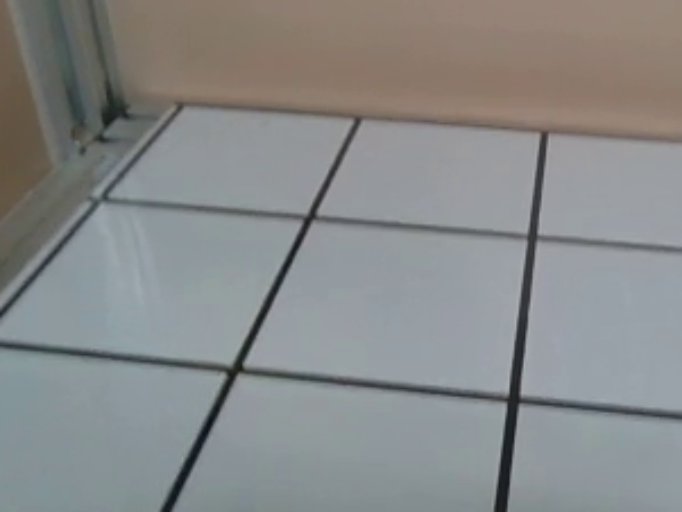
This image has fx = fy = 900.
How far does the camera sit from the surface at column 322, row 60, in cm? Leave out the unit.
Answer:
51.4
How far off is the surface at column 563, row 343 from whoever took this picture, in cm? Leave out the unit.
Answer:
32.7
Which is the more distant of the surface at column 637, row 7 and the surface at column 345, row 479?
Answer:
surface at column 637, row 7
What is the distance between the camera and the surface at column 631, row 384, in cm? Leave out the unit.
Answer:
30.7
